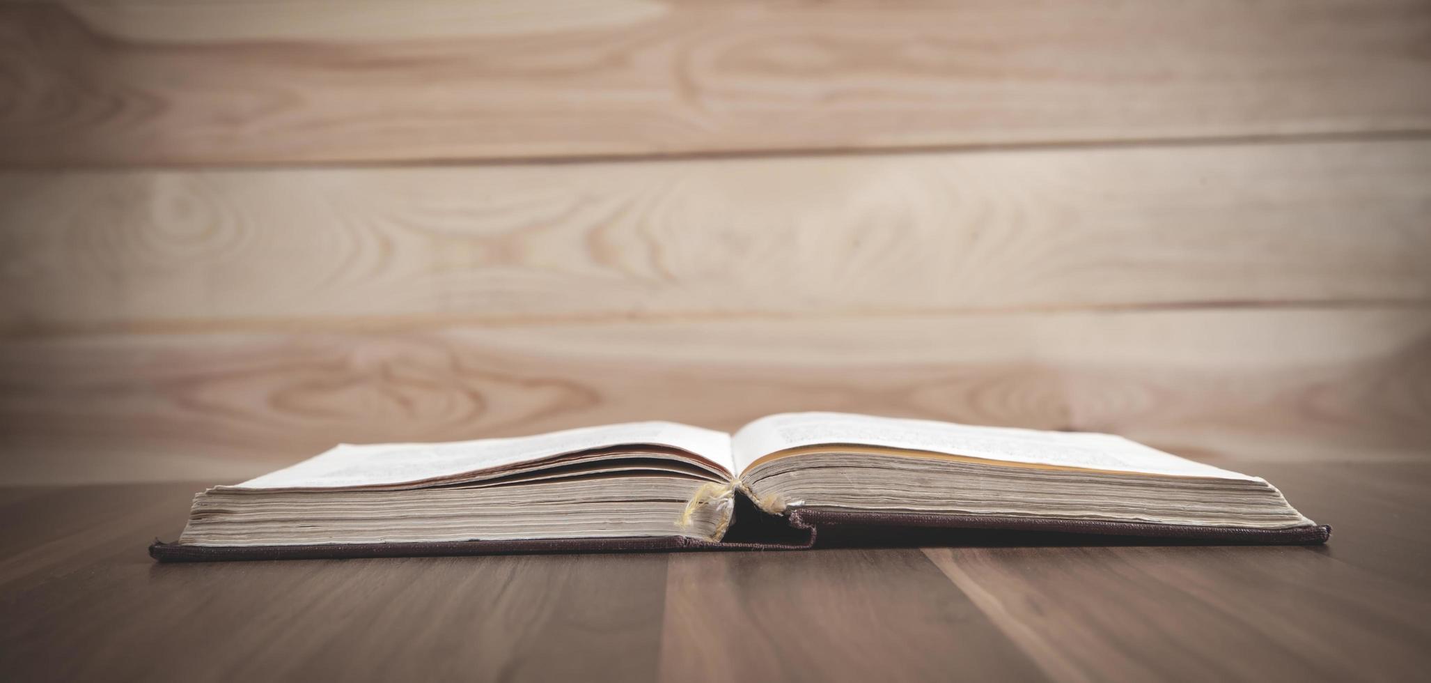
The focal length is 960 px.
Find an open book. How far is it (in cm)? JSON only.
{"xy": [725, 473], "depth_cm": 24.8}
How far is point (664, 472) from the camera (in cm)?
24.4
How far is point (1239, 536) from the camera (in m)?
0.239
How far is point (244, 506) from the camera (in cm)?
23.8
